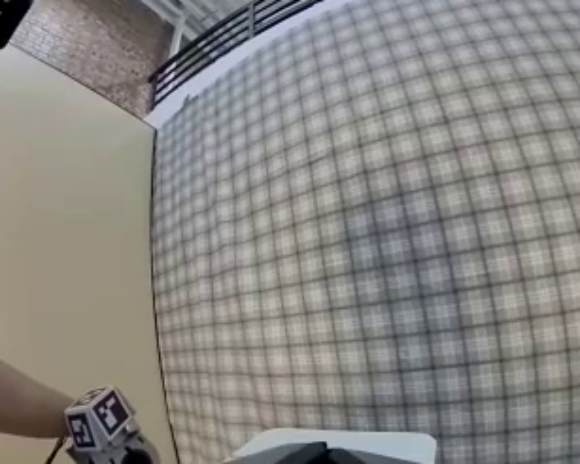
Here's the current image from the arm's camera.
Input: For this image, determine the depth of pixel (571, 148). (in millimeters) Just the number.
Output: 481
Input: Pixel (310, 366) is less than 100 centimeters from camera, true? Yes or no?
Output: Yes.
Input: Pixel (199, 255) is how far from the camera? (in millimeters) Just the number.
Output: 1028
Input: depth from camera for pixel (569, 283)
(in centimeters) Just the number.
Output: 42.0
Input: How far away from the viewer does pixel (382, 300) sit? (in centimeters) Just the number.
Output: 62.2
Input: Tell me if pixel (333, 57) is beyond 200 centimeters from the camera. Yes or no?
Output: No.
